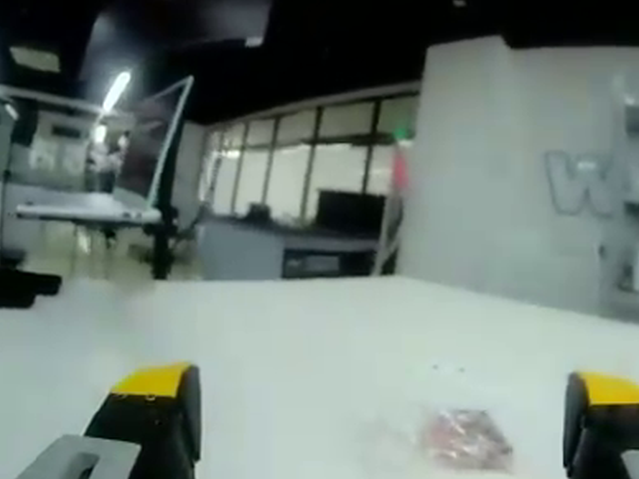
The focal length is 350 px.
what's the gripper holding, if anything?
nothing at all

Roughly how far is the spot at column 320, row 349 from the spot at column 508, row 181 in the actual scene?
7.2 feet.

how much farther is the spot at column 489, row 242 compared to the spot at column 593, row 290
1.8 feet.

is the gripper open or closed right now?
the gripper is open.

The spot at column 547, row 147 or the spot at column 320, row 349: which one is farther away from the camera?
The spot at column 547, row 147.

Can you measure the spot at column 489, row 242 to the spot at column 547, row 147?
2.6 feet.

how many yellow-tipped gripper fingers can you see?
there are two of them.

